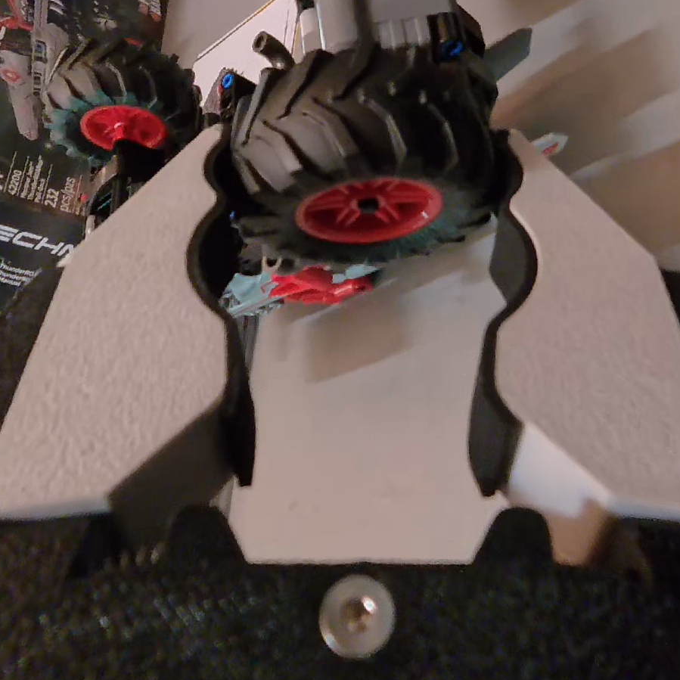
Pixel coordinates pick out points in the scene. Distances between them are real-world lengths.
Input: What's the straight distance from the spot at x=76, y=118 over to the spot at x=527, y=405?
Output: 18 centimeters
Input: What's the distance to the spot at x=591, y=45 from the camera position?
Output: 18 centimeters
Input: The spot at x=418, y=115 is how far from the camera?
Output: 10 centimeters
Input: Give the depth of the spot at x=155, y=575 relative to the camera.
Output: 6 centimeters
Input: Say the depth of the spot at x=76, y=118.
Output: 19 centimeters
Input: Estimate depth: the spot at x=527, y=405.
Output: 8 centimeters
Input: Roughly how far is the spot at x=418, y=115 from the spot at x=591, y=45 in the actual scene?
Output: 12 centimeters
